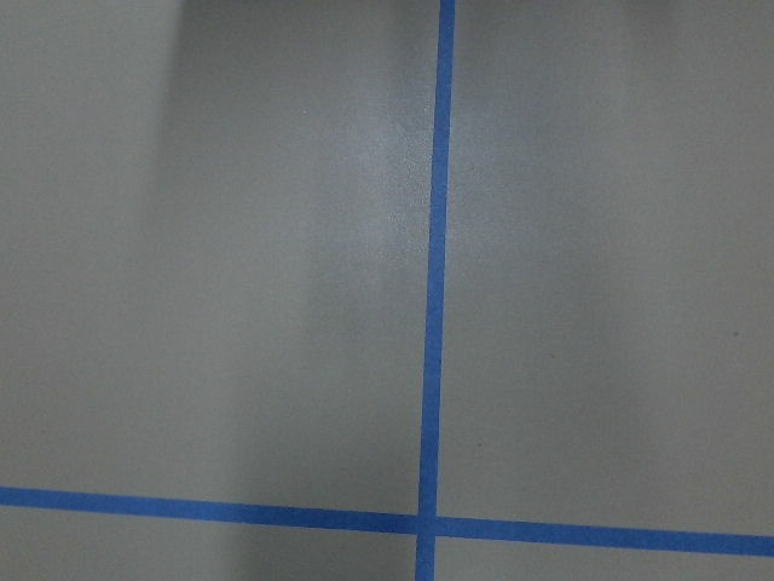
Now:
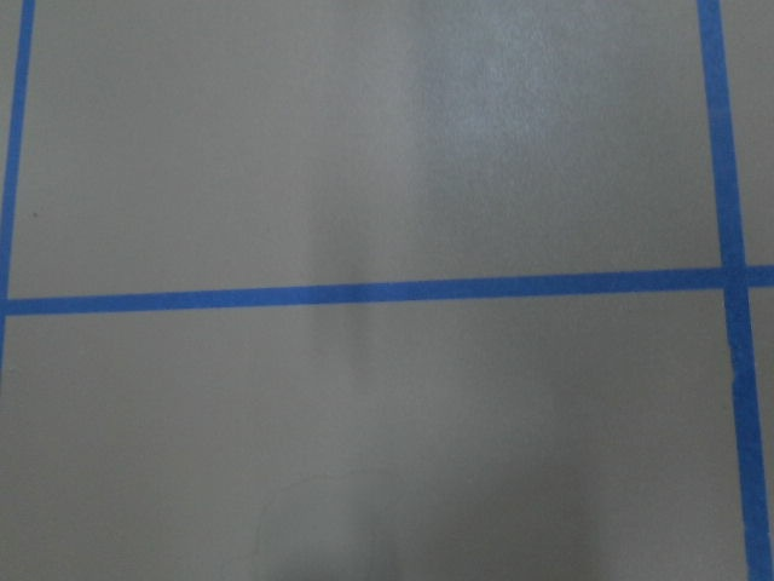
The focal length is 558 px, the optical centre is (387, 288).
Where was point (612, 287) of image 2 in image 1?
[332, 522]
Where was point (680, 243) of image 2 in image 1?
[390, 489]
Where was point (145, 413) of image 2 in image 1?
out of view
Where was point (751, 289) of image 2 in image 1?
[440, 536]
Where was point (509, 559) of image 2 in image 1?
out of view
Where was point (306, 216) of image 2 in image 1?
[81, 422]
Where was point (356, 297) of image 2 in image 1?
[113, 506]
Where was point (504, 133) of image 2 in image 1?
[264, 371]
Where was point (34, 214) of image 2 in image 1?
out of view
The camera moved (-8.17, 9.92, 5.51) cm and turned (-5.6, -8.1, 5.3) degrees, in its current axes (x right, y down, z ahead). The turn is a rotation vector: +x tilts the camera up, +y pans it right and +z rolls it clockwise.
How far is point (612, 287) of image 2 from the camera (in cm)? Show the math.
In image 1: (332, 522)
Lens distortion: small
Without the rotation = (332, 522) rotated by (5.6, 8.1, -5.3) degrees = (430, 460)
Shift in x = 430 - 612 = -182 px
Pixels from centre = 430 - 387 = 43 px
Depth = (focal length * move right - pixels from centre * move ahead) / shift = (558 * (-8.17) - 43 * 5.51) / (-182) = (-4558.86 - 236.93) / (-182) = -4795.79 / (-182) = 26.4 cm
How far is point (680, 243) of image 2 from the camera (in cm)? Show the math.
In image 1: (390, 489)
Lens distortion: small
Without the rotation = (390, 489) rotated by (5.6, 8.1, -5.3) degrees = (484, 427)
Shift in x = 484 - 680 = -196 px
Pixels from centre = 484 - 387 = 97 px
Depth = (focal length * move right - pixels from centre * move ahead) / shift = (558 * (-8.17) - 97 * 5.51) / (-196) = (-4558.86 - 534.47) / (-196) = -5093.33 / (-196) = 26.0 cm
